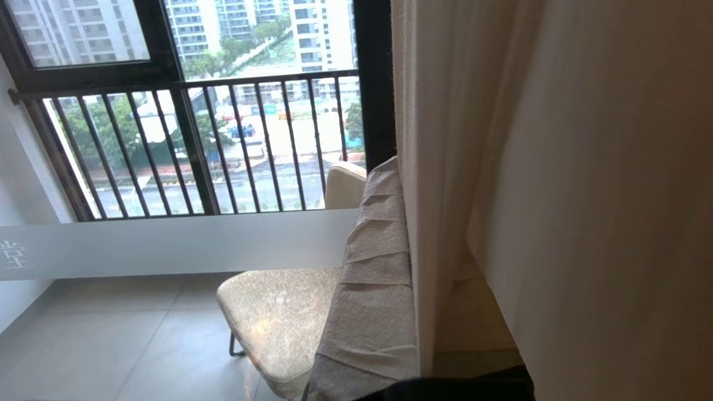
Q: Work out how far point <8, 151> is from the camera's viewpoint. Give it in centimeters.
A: 193.5 centimeters
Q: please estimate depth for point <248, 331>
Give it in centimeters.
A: 135.3 centimeters
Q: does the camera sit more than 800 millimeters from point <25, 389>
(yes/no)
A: yes
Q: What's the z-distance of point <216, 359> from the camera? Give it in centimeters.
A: 172.0 centimeters
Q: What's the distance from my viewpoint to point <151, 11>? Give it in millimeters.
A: 1696 millimeters
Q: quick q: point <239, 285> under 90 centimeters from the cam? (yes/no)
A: no
